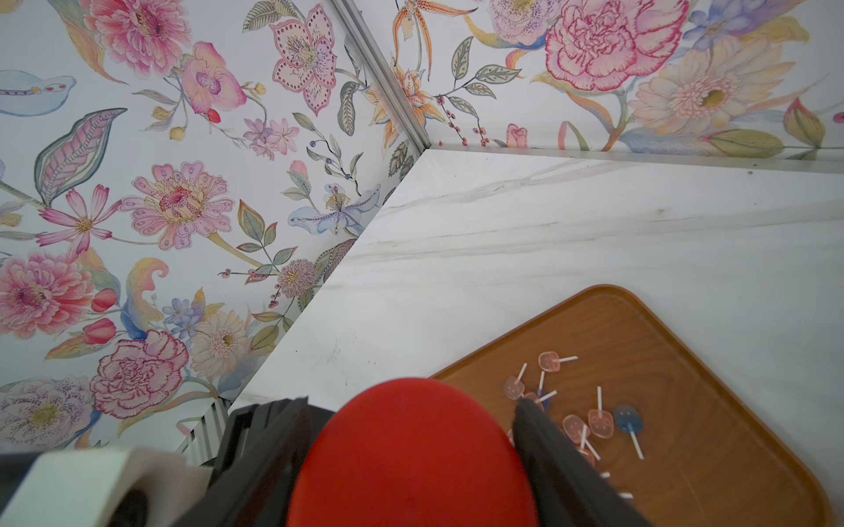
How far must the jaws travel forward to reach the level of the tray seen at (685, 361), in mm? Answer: ~146 mm.
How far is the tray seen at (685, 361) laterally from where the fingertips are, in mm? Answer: 257 mm right.
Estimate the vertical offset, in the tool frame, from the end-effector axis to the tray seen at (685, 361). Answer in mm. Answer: 123 mm down.
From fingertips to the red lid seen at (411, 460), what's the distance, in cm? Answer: ~1.5 cm.
